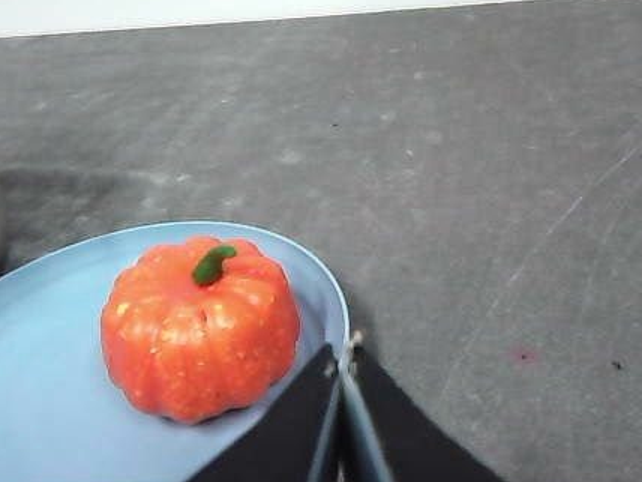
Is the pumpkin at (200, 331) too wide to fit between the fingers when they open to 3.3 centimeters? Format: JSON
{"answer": true}
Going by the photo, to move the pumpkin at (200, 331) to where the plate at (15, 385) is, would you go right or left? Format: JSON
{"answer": "left"}
